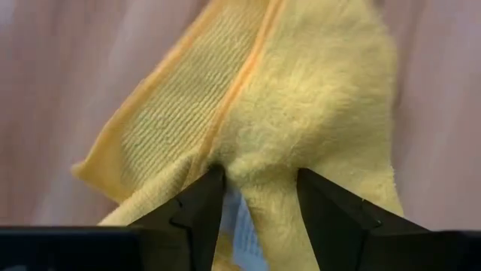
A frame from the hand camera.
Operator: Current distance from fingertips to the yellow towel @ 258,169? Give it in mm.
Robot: About 7mm from the yellow towel @ 258,169.
